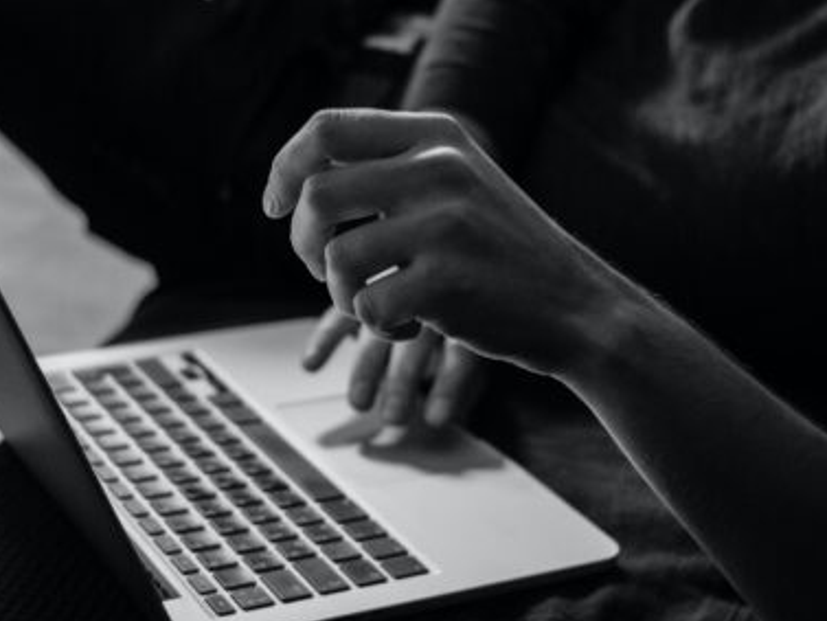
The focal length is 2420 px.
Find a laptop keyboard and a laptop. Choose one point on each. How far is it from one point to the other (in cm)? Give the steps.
Laptop keyboard: at (224, 490), depth ~ 121.9 cm
Laptop: at (218, 455), depth ~ 126.0 cm
Gap in the image plane ~ 1.6 cm
Depth gap = 126.0 - 121.9 = 4.1 cm
Straight-line distance = sqrt(gap in the image plane**2 + depth gap**2) = sqrt(1.6**2 + 4.1**2) = 4.4 cm
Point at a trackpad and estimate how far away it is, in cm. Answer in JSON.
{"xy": [382, 444], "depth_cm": 130.3}
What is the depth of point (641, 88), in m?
1.457
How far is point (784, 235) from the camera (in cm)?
131.6
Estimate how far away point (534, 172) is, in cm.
147.0
